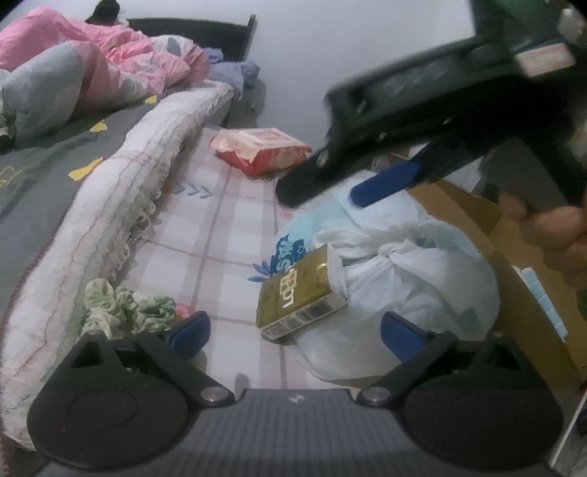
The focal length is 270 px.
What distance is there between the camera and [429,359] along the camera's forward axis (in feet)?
0.243

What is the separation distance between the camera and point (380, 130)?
8.4cm

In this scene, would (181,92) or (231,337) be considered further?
(181,92)

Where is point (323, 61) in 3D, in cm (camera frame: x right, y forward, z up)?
(17.6, 154.0, 128.4)

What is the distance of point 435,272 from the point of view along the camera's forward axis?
0.194 m

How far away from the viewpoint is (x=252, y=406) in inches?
2.19

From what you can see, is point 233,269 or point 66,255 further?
point 233,269

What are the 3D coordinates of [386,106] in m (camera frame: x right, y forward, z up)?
(0.029, 0.078, 0.047)

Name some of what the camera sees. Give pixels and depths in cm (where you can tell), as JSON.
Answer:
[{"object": "bed", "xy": [55, 176]}, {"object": "knotted white bag", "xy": [410, 279], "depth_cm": 19.9}, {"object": "checked floor mat", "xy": [219, 235], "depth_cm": 30.3}, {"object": "gold box", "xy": [298, 294], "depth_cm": 19.8}]

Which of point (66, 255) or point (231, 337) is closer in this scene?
point (66, 255)

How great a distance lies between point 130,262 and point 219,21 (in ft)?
6.043

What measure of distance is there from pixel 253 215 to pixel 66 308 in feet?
0.856

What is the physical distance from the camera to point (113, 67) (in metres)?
0.402

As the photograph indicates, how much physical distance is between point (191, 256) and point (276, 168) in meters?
0.277

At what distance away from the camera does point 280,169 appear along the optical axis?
501mm

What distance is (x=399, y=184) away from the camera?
0.549ft

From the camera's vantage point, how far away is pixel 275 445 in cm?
4.3

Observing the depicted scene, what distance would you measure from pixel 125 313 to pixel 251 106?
1.887 m
